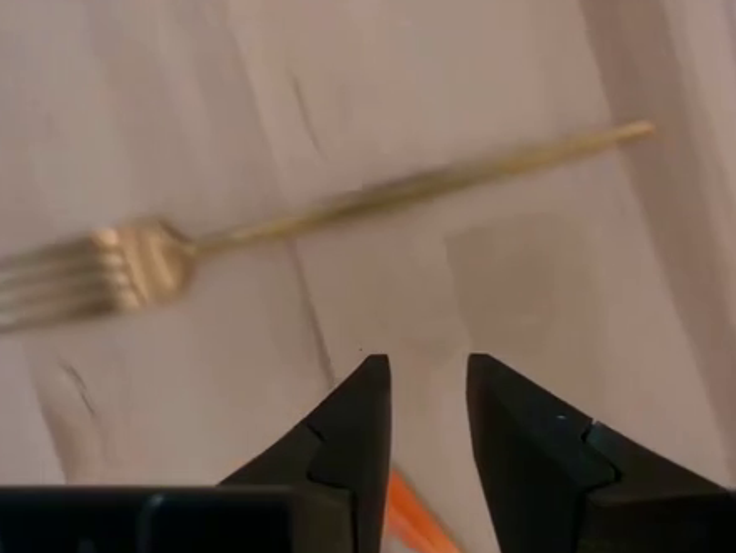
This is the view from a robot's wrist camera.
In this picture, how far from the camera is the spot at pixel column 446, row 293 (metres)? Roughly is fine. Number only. 0.18
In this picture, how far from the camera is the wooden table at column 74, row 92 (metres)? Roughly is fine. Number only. 0.17
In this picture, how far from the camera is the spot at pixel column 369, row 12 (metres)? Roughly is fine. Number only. 0.17
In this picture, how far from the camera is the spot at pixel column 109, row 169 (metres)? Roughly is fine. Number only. 0.17
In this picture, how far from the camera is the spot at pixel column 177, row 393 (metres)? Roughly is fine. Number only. 0.18
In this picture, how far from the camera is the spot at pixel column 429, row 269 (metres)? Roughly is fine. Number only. 0.18
